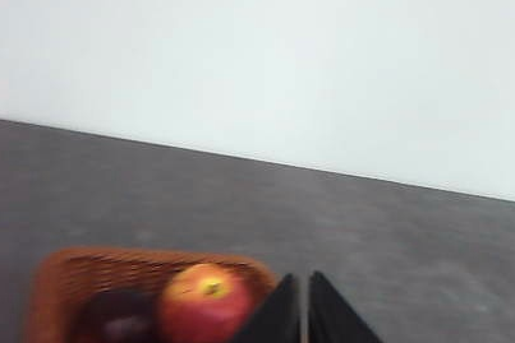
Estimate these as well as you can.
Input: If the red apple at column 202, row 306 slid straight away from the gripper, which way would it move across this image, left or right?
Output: Left
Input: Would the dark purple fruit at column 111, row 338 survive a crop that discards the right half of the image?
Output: Yes
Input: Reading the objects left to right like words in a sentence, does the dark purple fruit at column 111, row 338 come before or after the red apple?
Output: Before
